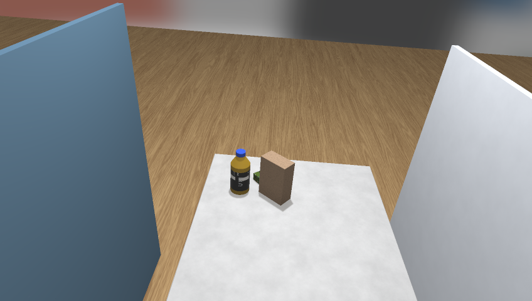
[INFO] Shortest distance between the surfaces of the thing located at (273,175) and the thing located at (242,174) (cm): 3
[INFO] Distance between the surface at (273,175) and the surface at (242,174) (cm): 10
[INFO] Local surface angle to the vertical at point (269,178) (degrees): 0
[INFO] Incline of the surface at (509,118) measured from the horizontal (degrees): 90
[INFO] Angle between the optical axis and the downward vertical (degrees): 58
